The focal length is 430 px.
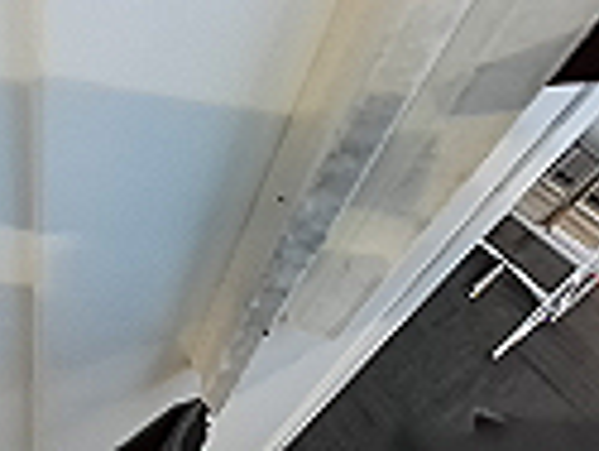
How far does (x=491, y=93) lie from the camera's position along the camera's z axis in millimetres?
156

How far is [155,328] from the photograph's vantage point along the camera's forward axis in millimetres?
162

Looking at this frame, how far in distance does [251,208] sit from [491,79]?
0.300ft

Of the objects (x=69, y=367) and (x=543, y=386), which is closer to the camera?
(x=69, y=367)

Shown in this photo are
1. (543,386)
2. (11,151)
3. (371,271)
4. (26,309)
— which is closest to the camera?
(11,151)

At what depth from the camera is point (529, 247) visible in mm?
2123

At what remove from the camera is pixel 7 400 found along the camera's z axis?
132mm

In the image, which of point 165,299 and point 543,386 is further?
point 543,386

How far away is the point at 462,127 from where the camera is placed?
6.42 inches

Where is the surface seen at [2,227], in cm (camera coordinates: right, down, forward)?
(-6.4, 0.0, 8.7)

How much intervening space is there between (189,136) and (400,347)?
1497 mm

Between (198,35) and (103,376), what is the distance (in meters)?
0.137

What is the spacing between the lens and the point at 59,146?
83 millimetres

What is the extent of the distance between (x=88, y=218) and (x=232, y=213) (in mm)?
49

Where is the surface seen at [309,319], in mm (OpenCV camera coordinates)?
(5, 51, 233)

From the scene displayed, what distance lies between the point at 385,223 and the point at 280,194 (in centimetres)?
7.4

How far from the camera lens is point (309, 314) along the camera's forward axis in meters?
0.231

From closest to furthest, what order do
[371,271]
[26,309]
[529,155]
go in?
[26,309] < [371,271] < [529,155]

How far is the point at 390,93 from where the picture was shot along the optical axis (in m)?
0.103

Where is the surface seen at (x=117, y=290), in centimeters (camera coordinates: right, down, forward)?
(-5.7, 2.0, 12.9)

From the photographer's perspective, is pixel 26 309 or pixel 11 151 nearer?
pixel 11 151

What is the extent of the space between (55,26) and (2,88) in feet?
0.046

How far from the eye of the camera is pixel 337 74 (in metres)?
0.107
